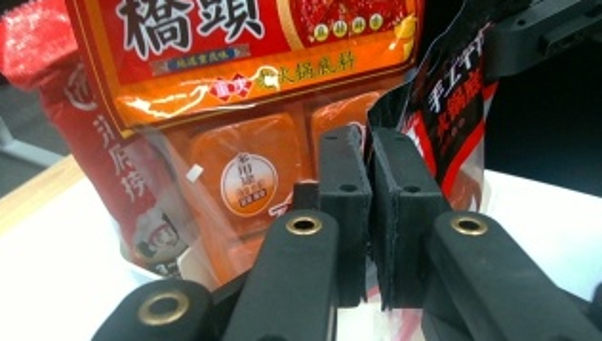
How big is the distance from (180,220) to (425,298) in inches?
7.98

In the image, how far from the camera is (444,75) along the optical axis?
136 millimetres

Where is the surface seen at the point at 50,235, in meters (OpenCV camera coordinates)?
(-0.215, 0.056, 0.373)

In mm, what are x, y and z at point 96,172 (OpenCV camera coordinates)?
(-114, 1, 240)

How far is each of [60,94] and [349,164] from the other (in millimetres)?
173

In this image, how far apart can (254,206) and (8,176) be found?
1.636 metres

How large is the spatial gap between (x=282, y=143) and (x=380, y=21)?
0.090 m

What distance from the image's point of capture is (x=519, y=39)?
0.142 metres

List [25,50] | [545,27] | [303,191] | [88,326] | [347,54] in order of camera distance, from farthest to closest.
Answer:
1. [88,326]
2. [347,54]
3. [25,50]
4. [545,27]
5. [303,191]

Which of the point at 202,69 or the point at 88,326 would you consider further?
the point at 88,326

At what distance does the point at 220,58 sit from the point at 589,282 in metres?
0.318

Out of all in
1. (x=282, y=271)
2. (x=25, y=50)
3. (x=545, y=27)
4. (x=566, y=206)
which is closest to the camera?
(x=282, y=271)

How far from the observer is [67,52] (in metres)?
0.199

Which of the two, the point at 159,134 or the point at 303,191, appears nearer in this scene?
the point at 303,191

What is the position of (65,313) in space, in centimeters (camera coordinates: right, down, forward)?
(-16.9, 10.3, 30.8)

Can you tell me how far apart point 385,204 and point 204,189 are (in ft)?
0.506

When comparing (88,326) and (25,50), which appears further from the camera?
(88,326)

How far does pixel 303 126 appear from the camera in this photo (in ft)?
0.783

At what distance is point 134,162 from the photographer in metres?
0.250

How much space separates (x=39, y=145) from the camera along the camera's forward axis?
166.6 cm

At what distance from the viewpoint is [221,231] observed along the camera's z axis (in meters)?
0.235

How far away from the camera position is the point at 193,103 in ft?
0.696

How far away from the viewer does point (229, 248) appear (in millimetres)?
240
